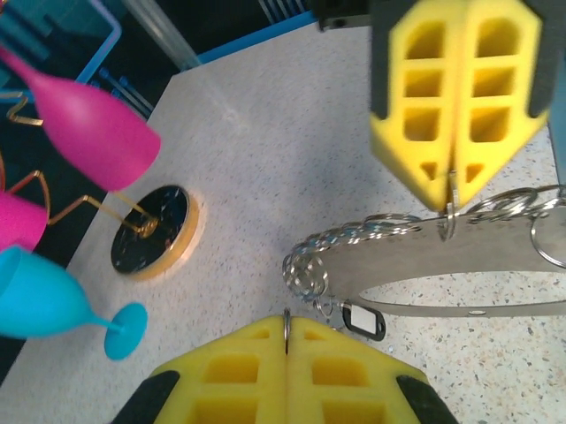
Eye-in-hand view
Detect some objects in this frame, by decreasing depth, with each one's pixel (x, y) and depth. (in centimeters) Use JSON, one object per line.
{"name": "blue wire rack", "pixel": [112, 38], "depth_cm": 71.0}
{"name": "blue wire rack", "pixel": [295, 22], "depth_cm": 68.7}
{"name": "pink wine glass", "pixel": [23, 223], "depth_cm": 37.5}
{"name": "blue wine glass", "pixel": [39, 298], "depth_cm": 33.3}
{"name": "pink wine glass", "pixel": [91, 128], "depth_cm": 31.2}
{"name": "silver metal chain", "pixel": [305, 275], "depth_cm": 16.4}

